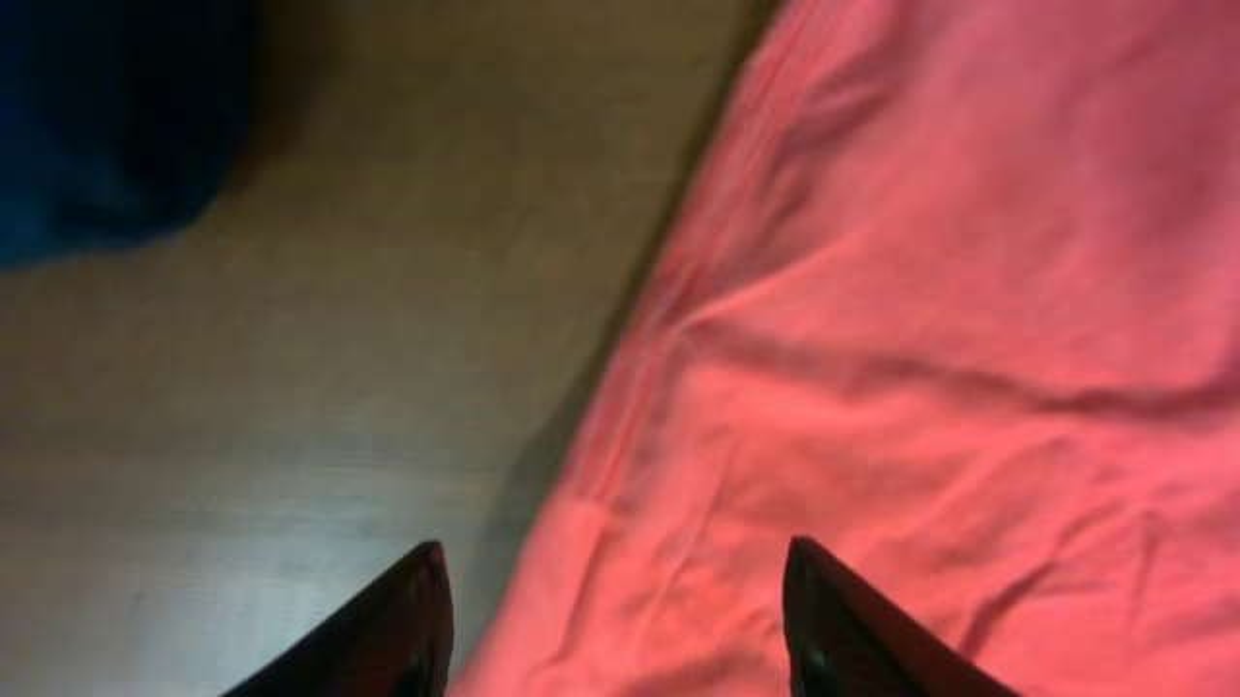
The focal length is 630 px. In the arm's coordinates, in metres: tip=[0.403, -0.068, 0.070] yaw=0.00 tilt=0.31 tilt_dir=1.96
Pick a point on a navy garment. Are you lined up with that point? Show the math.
Navy garment: at (126, 70)
Spot straight below the gripper: (654, 425)
Error right in the image ~ -0.113 m
Error up in the image ~ 0.086 m
Image right, in the arm's axes = (cos(yaw), sin(yaw)) = (cos(0.00), sin(0.00)) = (1.000, 0.000)
Image up, in the arm's axes = (-sin(yaw), cos(yaw)) = (0.000, 1.000)
Move = error right * image right + error up * image up = -0.113 * (1.000, 0.000) + 0.086 * (0.000, 1.000) = (-0.113, 0.086) m
New position = tip + move = (0.403, -0.068) + (-0.113, 0.086) = (0.290, 0.018) m
Distance to move = sqrt((-0.113)**2 + 0.086**2) = 0.142 m
Lined up (within 0.02 m)? 0.142 >= 0.02, so no
